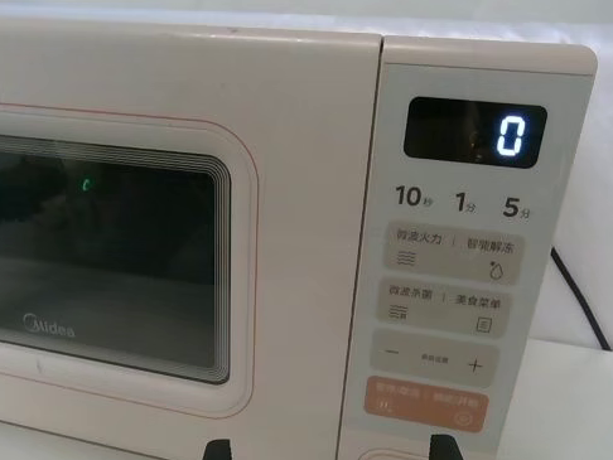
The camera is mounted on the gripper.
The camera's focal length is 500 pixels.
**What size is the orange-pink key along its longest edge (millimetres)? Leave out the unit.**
59

